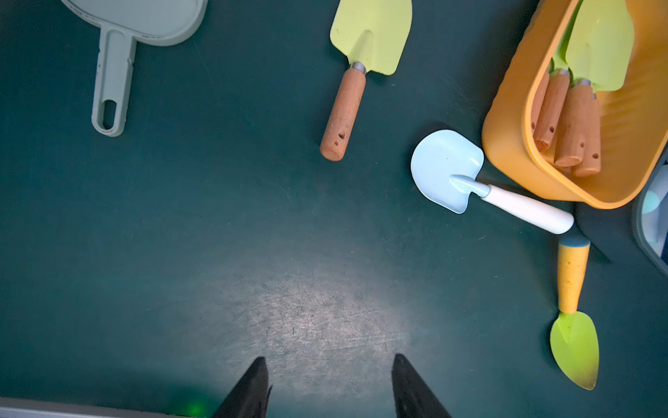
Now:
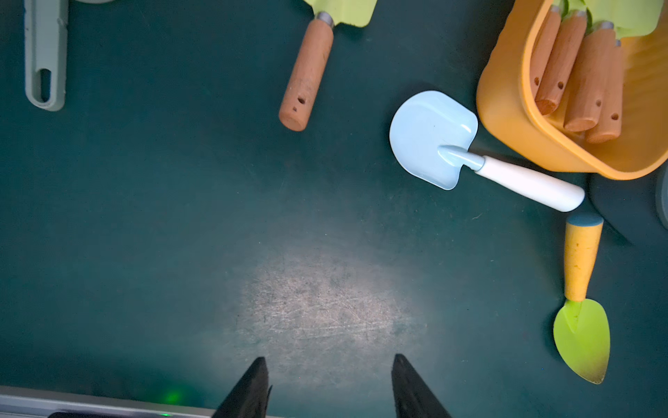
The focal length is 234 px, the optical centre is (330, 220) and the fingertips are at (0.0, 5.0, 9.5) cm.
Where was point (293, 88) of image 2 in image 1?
[334, 126]
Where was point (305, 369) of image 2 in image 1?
[328, 380]
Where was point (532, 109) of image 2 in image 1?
[533, 149]
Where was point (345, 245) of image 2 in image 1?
[368, 262]
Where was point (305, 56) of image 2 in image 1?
[344, 99]
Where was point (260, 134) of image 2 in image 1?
[298, 162]
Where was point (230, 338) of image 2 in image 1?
[260, 349]
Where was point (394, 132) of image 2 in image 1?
[414, 163]
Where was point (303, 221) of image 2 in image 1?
[332, 239]
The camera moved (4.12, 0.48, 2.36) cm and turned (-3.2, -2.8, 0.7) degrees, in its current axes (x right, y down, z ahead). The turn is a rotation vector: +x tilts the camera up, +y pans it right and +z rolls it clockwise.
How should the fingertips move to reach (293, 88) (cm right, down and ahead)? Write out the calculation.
Same point in image 1: (334, 126)
Lens distortion: small
With the camera's turn undone = (334, 126) rotated by (3.2, 2.8, -0.7) degrees = (344, 110)
Disparity in x = 344 − 293 = 51 px
Pixels from centre = 344 − 330 = 14 px
Depth = (focal length × move right − pixels from centre × move ahead) ÷ disparity = (234 × 4.12 − 14 × 2.36) ÷ 51 = (964.08 − 33.04) ÷ 51 = 931.04 ÷ 51 = 18.3 cm
Right of the camera ≈ -2.9 cm
Down from the camera ≈ -9.7 cm
From the fingertips = (right, down, depth) − fingertips = (-2.9, -9.7, 18.3) − (0.0, 5.0, 9.5) = (-2.9, -14.7, 8.8) cm
Between the fingers? no
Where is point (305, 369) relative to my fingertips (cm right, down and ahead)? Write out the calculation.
Same point in image 1: (328, 380)
Lens distortion: small
With the camera's turn undone = (328, 380) rotated by (3.2, 2.8, -0.7) degrees = (341, 362)
Disparity in x = 341 − 305 = 36 px
Pixels from centre = 341 − 330 = 11 px
Depth = (focal length × move right − pixels from centre × move ahead) ÷ disparity = (234 × 4.12 − 11 × 2.36) ÷ 36 = (964.08 − 25.96) ÷ 36 = 938.12 ÷ 36 = 26.1 cm
Right of the camera ≈ -2.8 cm
Down from the camera ≈ 15.5 cm
From the fingertips = (right, down, depth) − fingertips = (-2.8, 15.5, 26.1) − (0.0, 5.0, 9.5) = (-2.8, 10.5, 16.6) cm
Between the fingers? no
